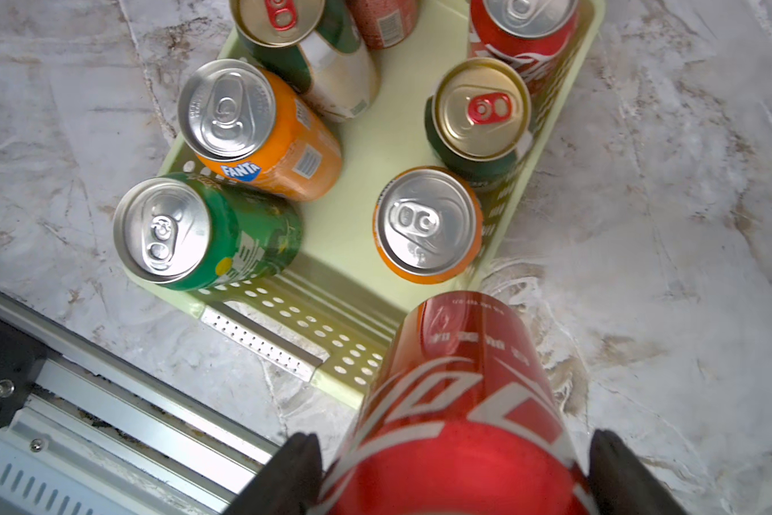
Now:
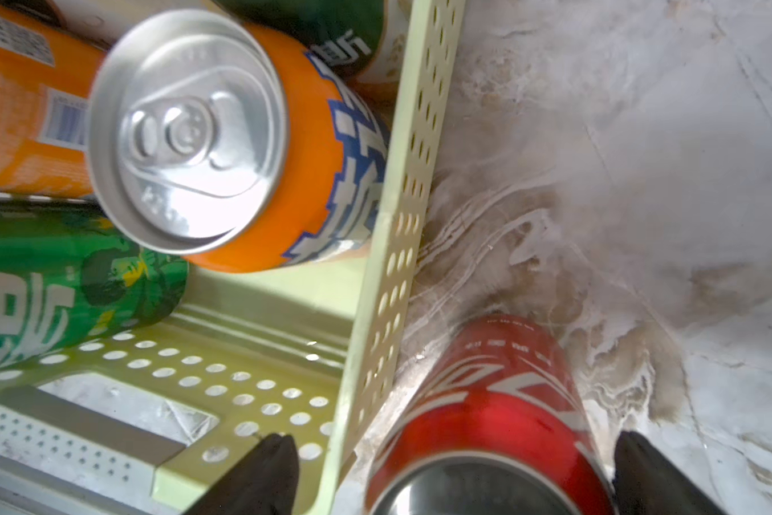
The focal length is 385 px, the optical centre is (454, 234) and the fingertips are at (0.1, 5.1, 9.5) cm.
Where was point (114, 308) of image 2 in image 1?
[269, 265]
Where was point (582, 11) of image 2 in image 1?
[583, 175]
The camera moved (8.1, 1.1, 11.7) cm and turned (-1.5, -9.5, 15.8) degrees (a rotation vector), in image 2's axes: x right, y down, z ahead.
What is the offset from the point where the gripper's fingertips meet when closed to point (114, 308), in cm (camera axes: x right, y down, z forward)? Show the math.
Match in image 1: (269, 265)
Lens distortion: small
Corrected for the turn = (269, 265) rotated by (1.5, 9.5, -15.8) degrees = (355, 291)
Parallax in x = 355 − 114 = 241 px
Pixels from centre = 355 − 454 = -99 px
Depth = (focal length × move right − pixels from centre × move ahead) / parallax = (385 × 8.1 − (-99) × 11.7) / 241 = (3118.5 − (-1158.3)) / 241 = 4276.8 / 241 = 17.7 cm
Right of the camera ≈ -15.7 cm
Down from the camera ≈ 3.2 cm
From the fingertips = (right, down, depth) − fingertips = (-15.7, 3.2, 17.7) − (0.1, 5.1, 9.5) = (-15.8, -1.9, 8.2) cm
Between the fingers? no
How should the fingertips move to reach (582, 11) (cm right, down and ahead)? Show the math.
Match in image 1: (583, 175)
Lens distortion: small, but non-square pixels can throw off triangulation
Depth by eye ≈ 18.7 cm
Right of the camera ≈ 6.3 cm
Down from the camera ≈ -10.1 cm
From the fingertips = (right, down, depth) − fingertips = (6.3, -10.1, 18.7) − (0.1, 5.1, 9.5) = (6.2, -15.2, 9.2) cm
Between the fingers? no
